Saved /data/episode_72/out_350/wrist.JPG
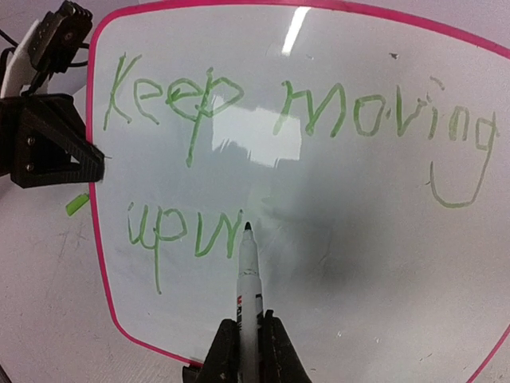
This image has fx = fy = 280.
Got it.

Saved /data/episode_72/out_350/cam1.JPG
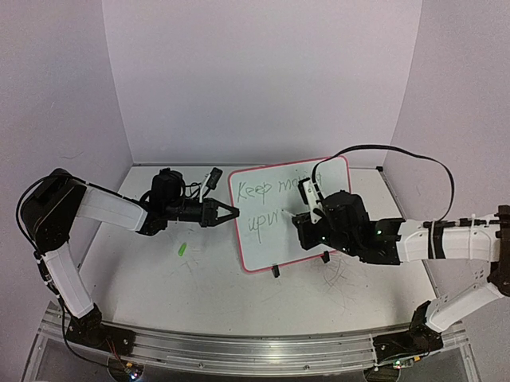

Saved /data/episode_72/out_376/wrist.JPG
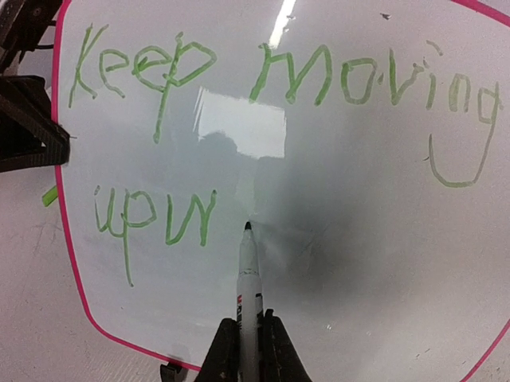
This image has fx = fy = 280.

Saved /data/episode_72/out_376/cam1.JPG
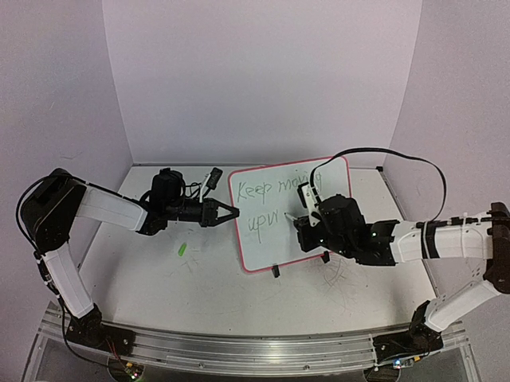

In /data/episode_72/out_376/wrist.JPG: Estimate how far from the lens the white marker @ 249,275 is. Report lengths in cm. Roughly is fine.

Close to 11 cm.

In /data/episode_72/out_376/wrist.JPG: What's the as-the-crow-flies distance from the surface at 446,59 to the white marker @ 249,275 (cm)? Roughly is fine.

Around 13 cm, point to point.

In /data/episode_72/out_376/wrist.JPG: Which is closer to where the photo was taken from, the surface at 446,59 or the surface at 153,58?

I'd say the surface at 446,59.

